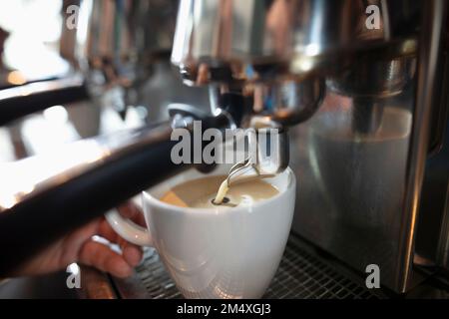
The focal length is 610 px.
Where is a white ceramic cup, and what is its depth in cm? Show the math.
Pixel: (217, 239)
Opposite edges: (113, 227), (286, 239)
Size in pixels = √((286 − 113)² + (239 − 227)²) = 173 px
Actual size ≈ 9.9 cm
Distance from the camera = focal length × actual size / size in pixels = 610 × 9.9 / 173 = 34.9 cm
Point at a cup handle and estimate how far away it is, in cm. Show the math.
Pixel: (129, 229)
Opposite edges: (106, 213), (153, 245)
Size in pixels = √((153 − 106)² + (245 − 213)²) = 57 px
Actual size ≈ 3.5 cm
Distance from the camera = focal length × actual size / size in pixels = 610 × 3.5 / 57 = 37.5 cm
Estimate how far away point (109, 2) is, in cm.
36.2
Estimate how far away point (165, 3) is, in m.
0.38
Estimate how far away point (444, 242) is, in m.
0.35
